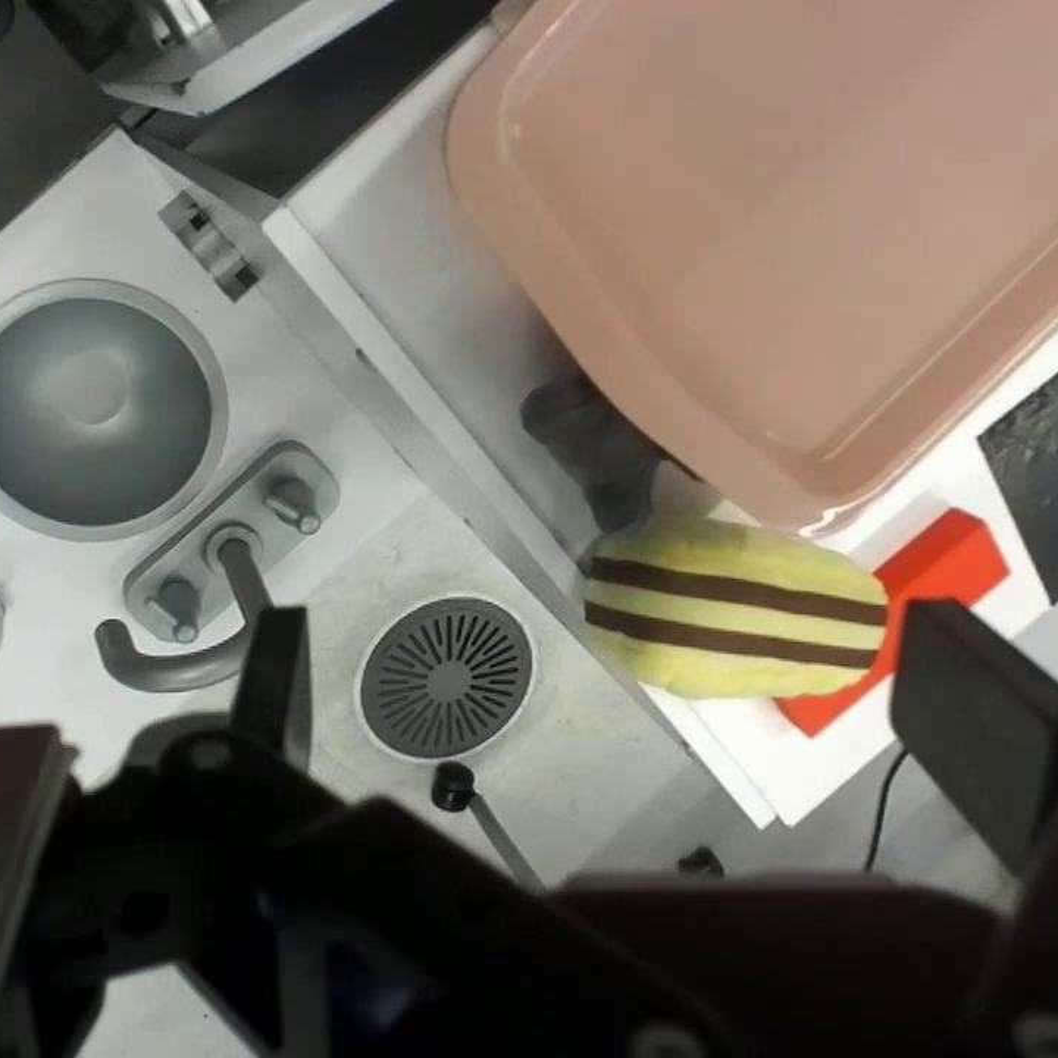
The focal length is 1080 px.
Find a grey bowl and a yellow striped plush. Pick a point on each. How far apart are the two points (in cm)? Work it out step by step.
Grey bowl: at (84, 379), depth ≈ 66.3 cm
Yellow striped plush: at (738, 614), depth ≈ 29.5 cm
Difference in the image plane ≈ 31.2 cm
Depth difference = 66.3 - 29.5 = 36.8 cm
Total distance = √(difference in the image plane² + depth difference²) = √(31.2² + 36.8²) = 48.2 cm
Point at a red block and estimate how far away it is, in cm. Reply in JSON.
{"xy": [947, 567], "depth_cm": 37.1}
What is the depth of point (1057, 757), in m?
0.126
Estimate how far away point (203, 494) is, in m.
0.683
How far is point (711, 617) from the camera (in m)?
0.293
